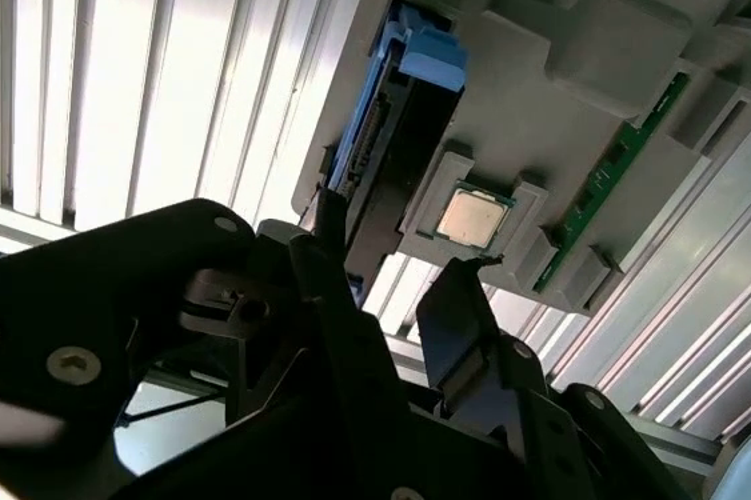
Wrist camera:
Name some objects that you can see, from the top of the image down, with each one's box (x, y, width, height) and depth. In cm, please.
1. light blue plastic object: [399, 28, 68, 64]; 12.9 cm
2. green RAM module: [534, 72, 154, 220]; 27.4 cm

